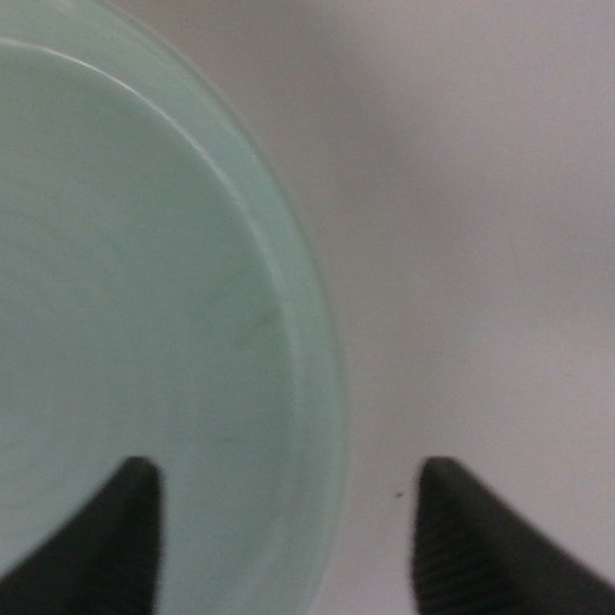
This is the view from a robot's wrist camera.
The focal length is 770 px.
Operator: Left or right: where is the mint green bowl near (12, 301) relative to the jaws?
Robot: Pretty sure it's left.
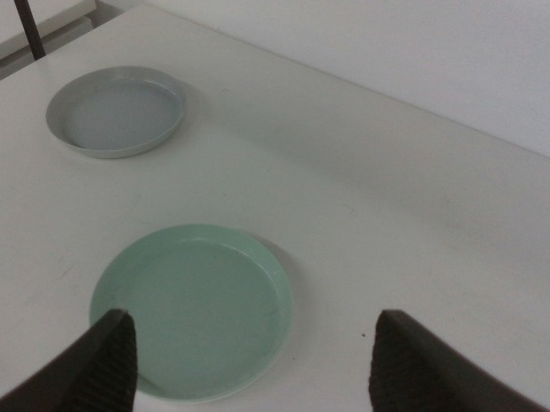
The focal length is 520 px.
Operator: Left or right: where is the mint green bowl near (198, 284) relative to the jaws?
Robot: Pretty sure it's left.
